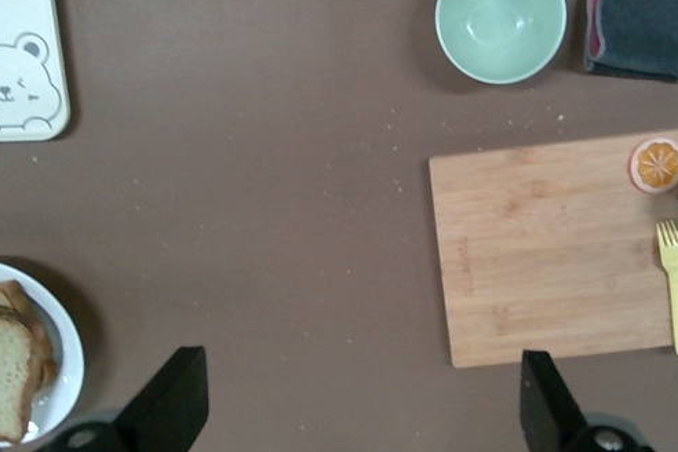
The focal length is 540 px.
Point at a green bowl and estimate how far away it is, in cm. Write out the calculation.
Pixel: (500, 11)
Edge pixels: (436, 16), (565, 16)
Size in pixels = 565 - 436 = 129 px
True size: about 11.9 cm
Depth = focal length * true size / size in pixels = 540 * 11.9 / 129 = 49.8 cm
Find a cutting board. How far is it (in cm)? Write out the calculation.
Pixel: (549, 250)
Edge pixels: (588, 141), (610, 352)
Size in pixels = sqrt((610 - 588)^2 + (352 - 141)^2) = 212 px
True size: about 23.7 cm
Depth = focal length * true size / size in pixels = 540 * 23.7 / 212 = 60.4 cm
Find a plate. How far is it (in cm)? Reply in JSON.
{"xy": [57, 400], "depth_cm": 59.4}
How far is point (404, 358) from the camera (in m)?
0.60
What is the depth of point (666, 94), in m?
0.55
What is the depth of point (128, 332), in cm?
61.0
